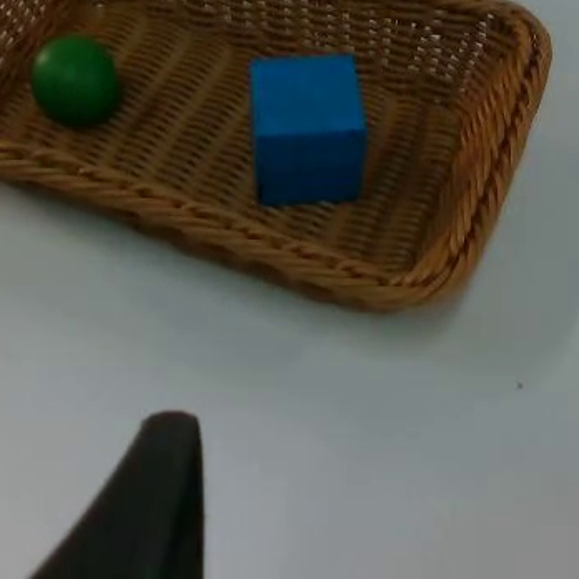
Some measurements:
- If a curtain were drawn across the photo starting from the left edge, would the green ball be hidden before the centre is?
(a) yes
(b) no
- a
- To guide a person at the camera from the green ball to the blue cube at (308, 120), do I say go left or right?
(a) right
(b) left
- a
